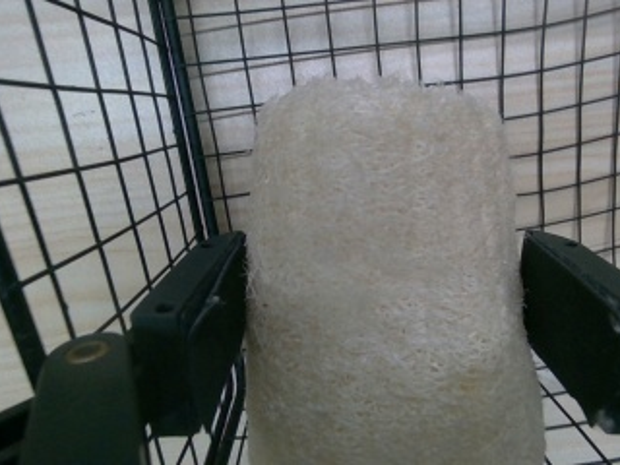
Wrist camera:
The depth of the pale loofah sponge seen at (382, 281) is 76 millimeters.
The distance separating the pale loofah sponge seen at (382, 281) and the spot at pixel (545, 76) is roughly 97 millimeters.
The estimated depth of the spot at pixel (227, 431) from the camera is 123 millimeters.
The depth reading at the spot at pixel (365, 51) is 125 millimeters.
